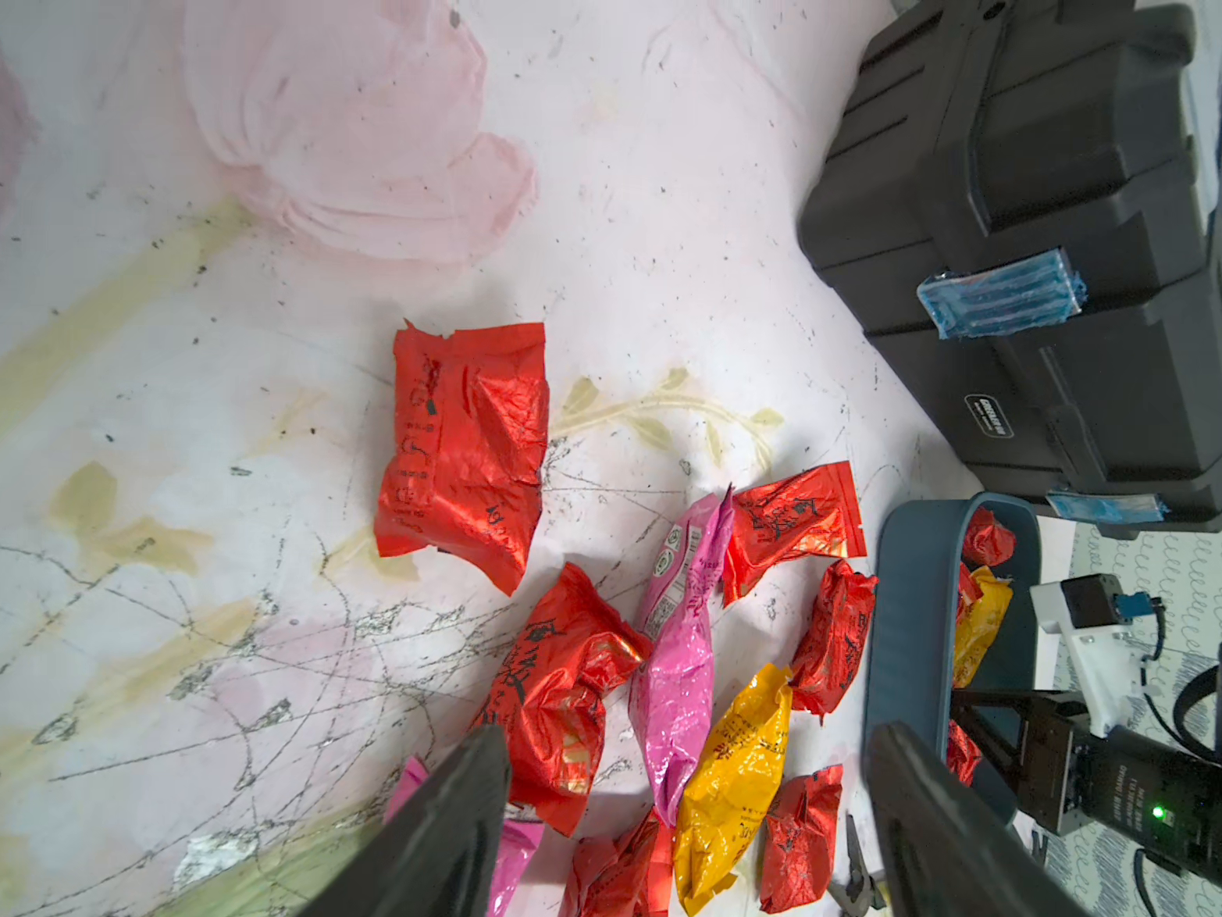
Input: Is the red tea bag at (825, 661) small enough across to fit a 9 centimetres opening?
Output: yep
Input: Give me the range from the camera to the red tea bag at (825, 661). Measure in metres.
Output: 0.315 metres
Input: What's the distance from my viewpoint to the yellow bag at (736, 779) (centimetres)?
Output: 27.3 centimetres
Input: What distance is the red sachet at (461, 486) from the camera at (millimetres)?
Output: 180 millimetres
